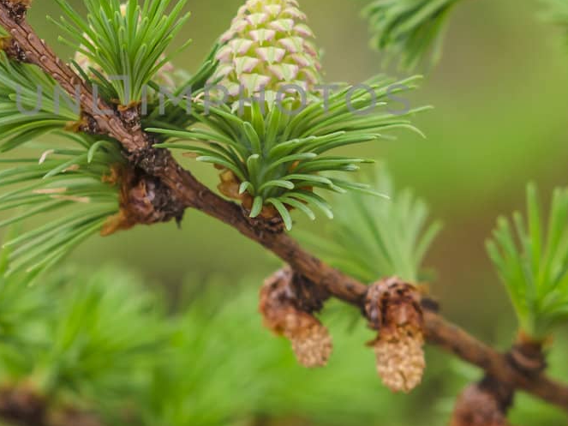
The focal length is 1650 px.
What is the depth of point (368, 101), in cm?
18.3
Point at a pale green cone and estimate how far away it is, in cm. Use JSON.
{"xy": [268, 49], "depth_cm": 18.2}
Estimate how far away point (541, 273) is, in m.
0.207
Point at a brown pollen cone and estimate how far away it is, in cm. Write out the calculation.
Pixel: (397, 332)
Opposite edges: (390, 278), (403, 391)
Size in pixels = √((403 − 390)² + (391 − 278)²) = 114 px
True size ≈ 1.3 cm
Distance from the camera = focal length × true size / size in pixels = 1650 × 1.3 / 114 = 18.8 cm
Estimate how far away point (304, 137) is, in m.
0.179
